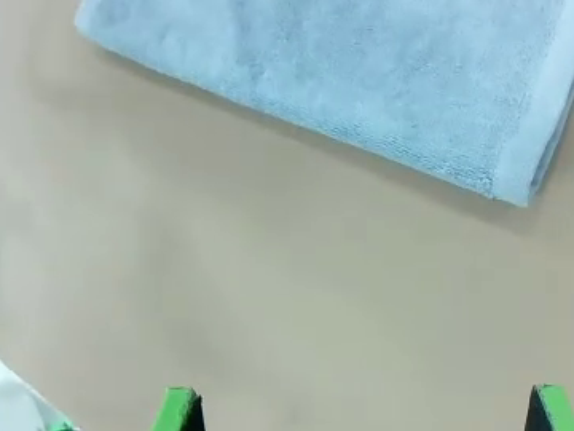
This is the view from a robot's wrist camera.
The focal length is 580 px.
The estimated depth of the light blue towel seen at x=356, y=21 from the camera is 33.3 cm.
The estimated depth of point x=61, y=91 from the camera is 46.7 cm.
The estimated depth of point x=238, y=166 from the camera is 38.0 cm.
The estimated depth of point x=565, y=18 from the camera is 27.3 cm.
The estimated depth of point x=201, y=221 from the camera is 39.7 cm.
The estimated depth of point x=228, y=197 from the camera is 38.5 cm.
